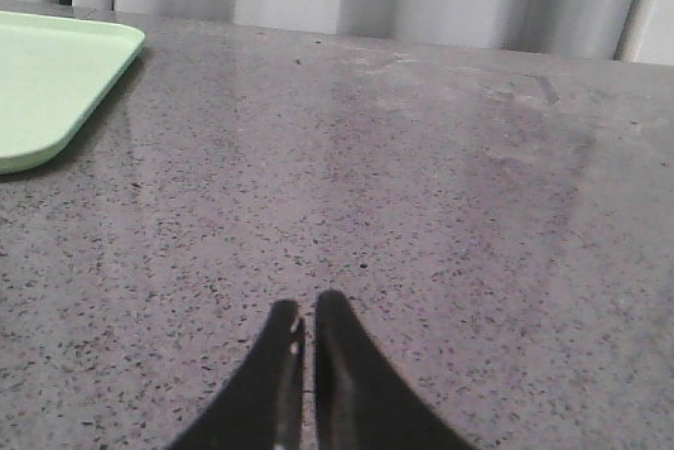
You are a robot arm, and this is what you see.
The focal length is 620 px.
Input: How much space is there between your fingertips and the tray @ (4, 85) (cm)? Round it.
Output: 37 cm in a straight line.
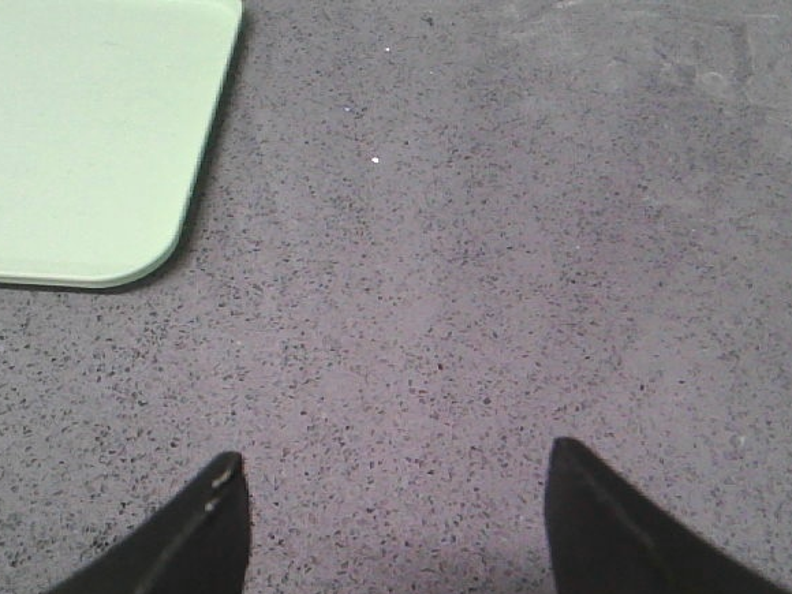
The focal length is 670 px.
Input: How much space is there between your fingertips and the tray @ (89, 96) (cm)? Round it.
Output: 38 cm in a straight line.
